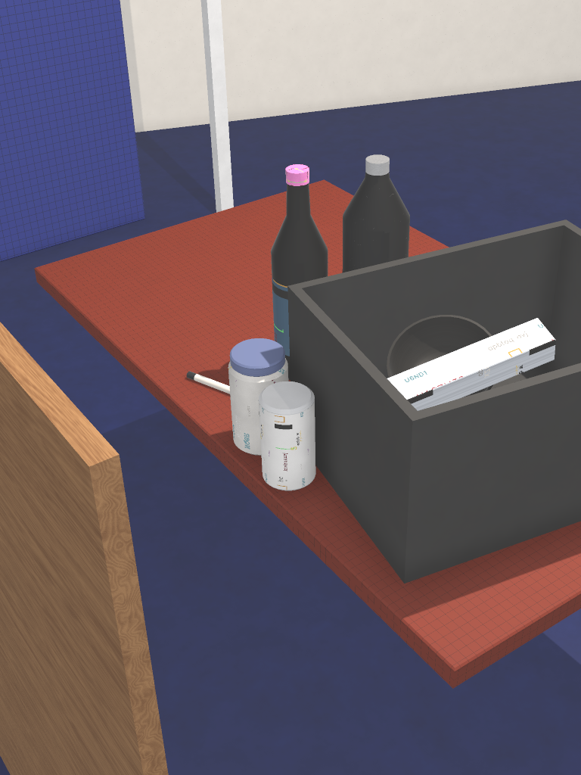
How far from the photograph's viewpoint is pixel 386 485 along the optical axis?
1093mm

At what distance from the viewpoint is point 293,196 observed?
4.296 ft

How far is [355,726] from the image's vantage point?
1.691m

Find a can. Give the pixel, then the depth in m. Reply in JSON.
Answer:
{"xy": [287, 435], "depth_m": 1.195}

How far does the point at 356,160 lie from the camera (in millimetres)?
3673

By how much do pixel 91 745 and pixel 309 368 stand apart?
497 millimetres

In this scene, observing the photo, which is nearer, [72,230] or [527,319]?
[527,319]

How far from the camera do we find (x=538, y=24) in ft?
13.602

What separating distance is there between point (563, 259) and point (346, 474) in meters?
0.430

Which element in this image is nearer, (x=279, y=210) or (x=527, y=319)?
(x=527, y=319)

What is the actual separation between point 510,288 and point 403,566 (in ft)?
1.444

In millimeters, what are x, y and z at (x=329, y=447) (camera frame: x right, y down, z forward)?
(47, 72, 1225)

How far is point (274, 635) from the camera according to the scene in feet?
6.094

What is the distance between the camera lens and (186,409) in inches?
54.84

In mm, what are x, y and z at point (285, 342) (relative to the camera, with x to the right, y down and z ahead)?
(-7, -62, 1413)

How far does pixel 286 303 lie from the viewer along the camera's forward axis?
1.377 metres

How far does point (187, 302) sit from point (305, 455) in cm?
50.1

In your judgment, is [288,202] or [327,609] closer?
[288,202]
